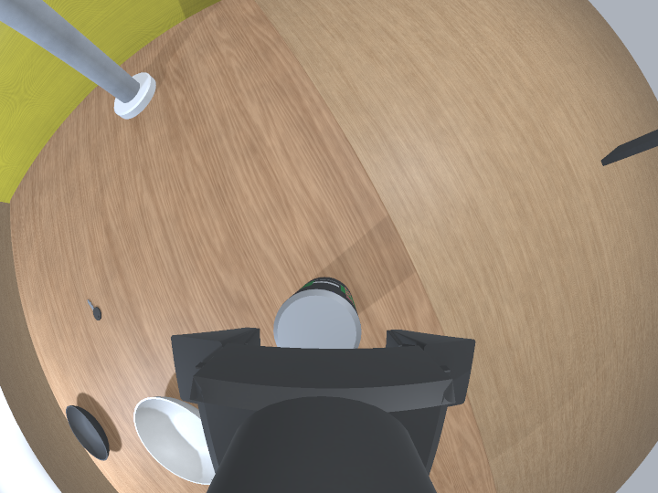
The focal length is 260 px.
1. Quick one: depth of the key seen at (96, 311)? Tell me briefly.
Roughly 0.316 meters from the viewpoint.
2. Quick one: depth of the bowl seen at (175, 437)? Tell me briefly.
Roughly 0.299 meters from the viewpoint.
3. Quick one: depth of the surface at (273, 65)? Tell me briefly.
Roughly 0.321 meters from the viewpoint.
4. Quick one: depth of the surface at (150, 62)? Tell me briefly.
Roughly 0.333 meters from the viewpoint.
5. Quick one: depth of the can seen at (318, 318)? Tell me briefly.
Roughly 0.184 meters from the viewpoint.
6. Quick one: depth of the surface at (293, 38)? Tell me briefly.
Roughly 1.007 meters from the viewpoint.
